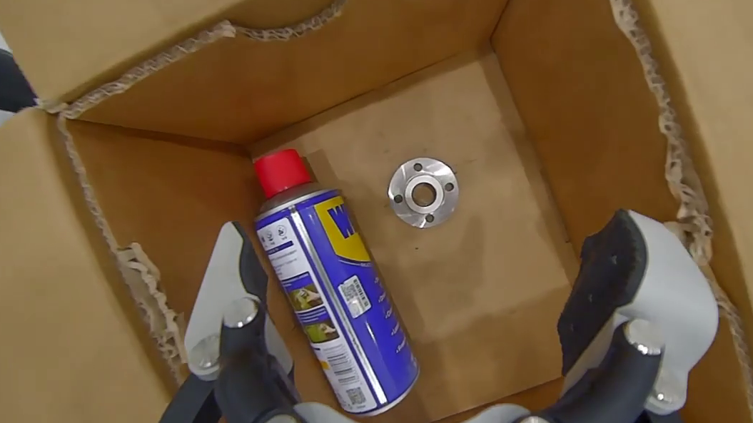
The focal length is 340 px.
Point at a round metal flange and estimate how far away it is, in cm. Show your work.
Location: (424, 185)
Opposite edges: (389, 200), (457, 184)
Size in pixels = sqrt((457 - 389)^2 + (200 - 184)^2) = 70 px
Physical size ≈ 5.5 cm
Depth = focal length * physical size / size in pixels = 340 * 5.5 / 70 = 26.7 cm
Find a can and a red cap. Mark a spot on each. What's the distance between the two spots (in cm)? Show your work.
Can: at (316, 250), depth ≈ 22.2 cm
Red cap: at (281, 169), depth ≈ 23.3 cm
Offset in the image plane ≈ 6.0 cm
Depth offset = 23.3 - 22.2 = 1.1 cm
Straight-line distance = sqrt(offset in the image plane^2 + depth offset^2) = sqrt(6.0^2 + 1.1^2) = 6.1 cm
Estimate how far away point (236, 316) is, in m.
0.08
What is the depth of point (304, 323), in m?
0.23
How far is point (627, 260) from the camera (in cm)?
8.1
